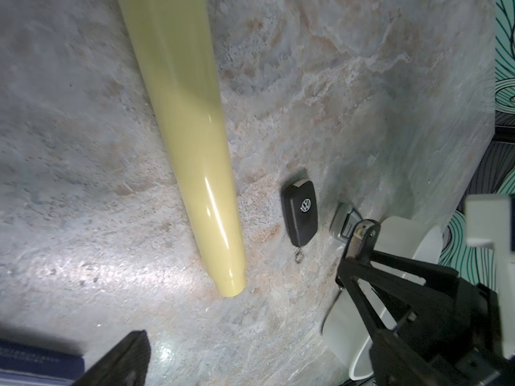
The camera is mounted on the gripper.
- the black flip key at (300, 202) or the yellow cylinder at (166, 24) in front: yellow cylinder
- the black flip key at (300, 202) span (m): 0.06
